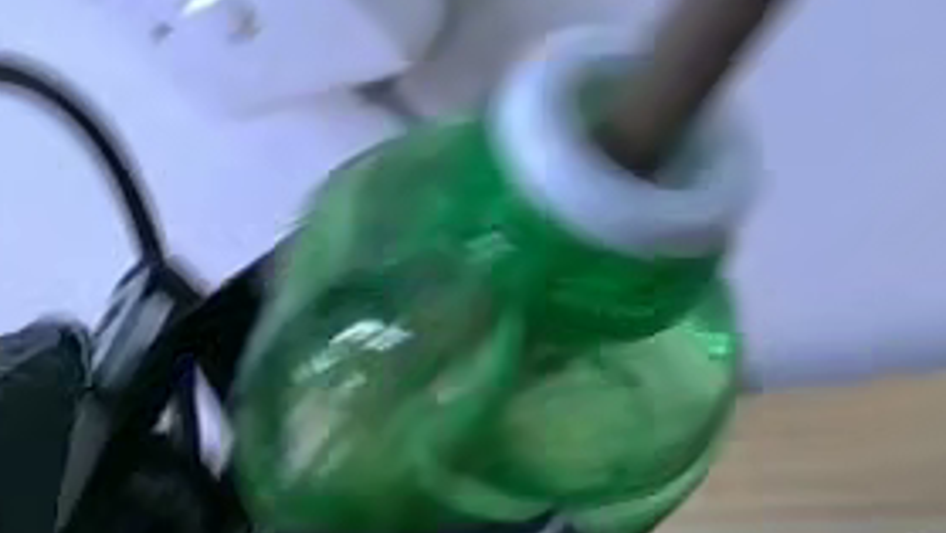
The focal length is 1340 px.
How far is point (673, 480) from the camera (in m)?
0.12
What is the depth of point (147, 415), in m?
0.18
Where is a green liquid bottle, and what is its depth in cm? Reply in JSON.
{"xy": [493, 334], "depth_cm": 11.6}
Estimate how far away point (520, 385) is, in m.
0.12
